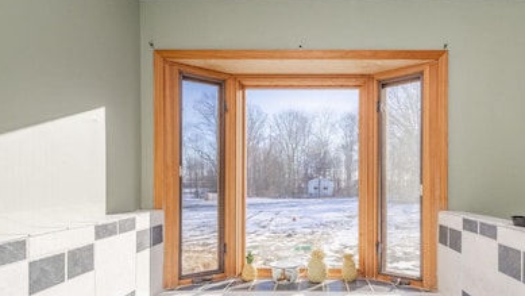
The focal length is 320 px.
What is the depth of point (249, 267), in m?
1.78
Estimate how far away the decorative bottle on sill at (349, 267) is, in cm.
175.3
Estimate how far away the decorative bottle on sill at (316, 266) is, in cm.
173.3
